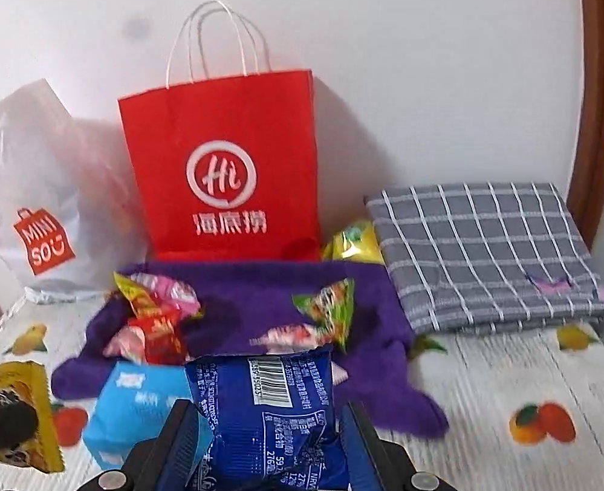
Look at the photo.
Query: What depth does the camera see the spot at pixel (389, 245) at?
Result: 461 mm
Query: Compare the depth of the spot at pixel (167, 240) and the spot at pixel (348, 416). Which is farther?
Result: The spot at pixel (167, 240)
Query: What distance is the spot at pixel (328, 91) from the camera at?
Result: 490 mm
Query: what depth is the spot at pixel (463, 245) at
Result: 472 mm
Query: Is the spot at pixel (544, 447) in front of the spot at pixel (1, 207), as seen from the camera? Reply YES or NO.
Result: YES
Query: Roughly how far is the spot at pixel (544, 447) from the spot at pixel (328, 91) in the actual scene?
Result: 490 mm
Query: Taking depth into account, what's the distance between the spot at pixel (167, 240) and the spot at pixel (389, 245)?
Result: 289 mm
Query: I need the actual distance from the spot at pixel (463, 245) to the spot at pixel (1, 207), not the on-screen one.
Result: 636 mm
